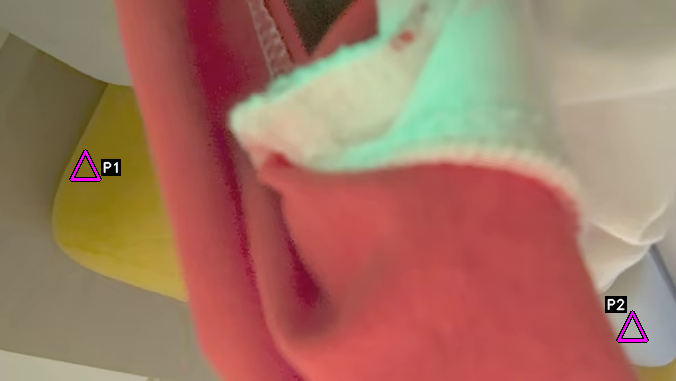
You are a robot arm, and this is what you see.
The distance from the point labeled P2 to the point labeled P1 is 1.68 meters.
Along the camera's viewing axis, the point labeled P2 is 1.78 meters out.
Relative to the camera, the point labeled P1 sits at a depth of 1.16 meters.
